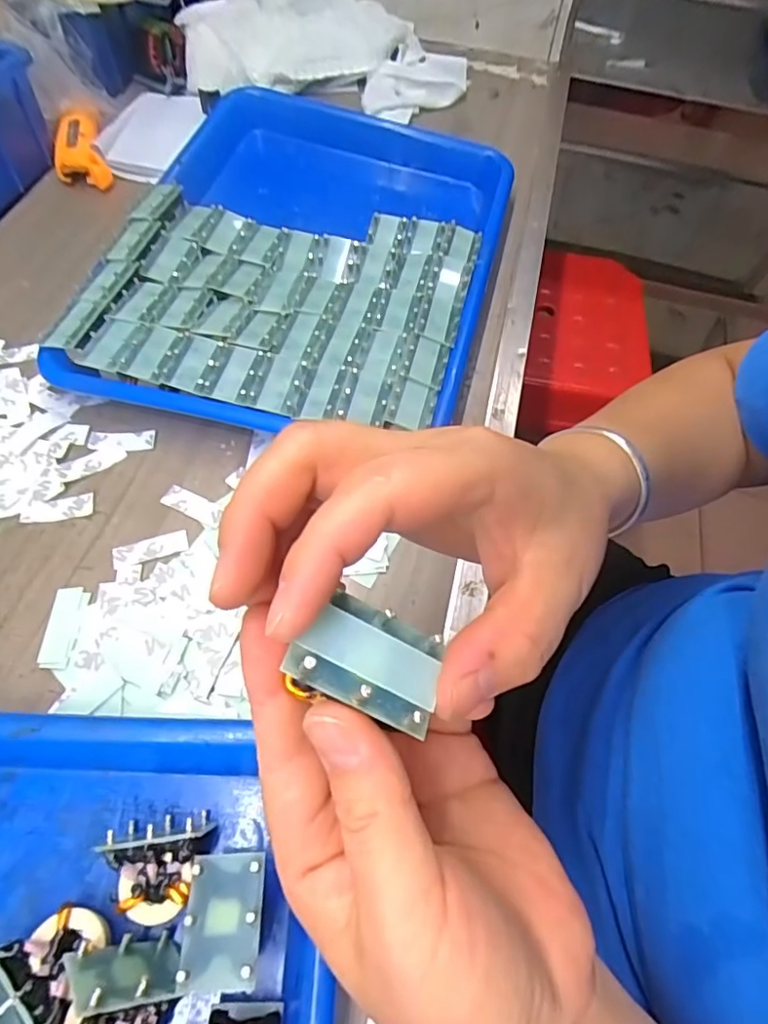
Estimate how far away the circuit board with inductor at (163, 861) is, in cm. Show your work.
Edges: (95, 850), (210, 850)
Physical size ≈ 4.5 cm
Apparent size = 210 - 95 = 115 px
Focal length ≈ 540 px
Distance from the camera = focal length × physical size / apparent size = 540 × 4.5 / 115 = 21.1 cm
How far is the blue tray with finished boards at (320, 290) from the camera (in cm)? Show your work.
Edges: (65, 311), (458, 407)
Physical size ≈ 28.5 cm
Apparent size = √((458 - 65)² + (407 - 311)²) = 405 px
Distance from the camera = focal length × physical size / apparent size = 540 × 28.5 / 405 = 38.0 cm
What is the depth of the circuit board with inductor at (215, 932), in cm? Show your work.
Edges: (228, 853), (214, 993)
Physical size ≈ 5.2 cm
Apparent size = √((228 - 214)² + (993 - 853)²) = 141 px
Distance from the camera = focal length × physical size / apparent size = 540 × 5.2 / 141 = 19.9 cm
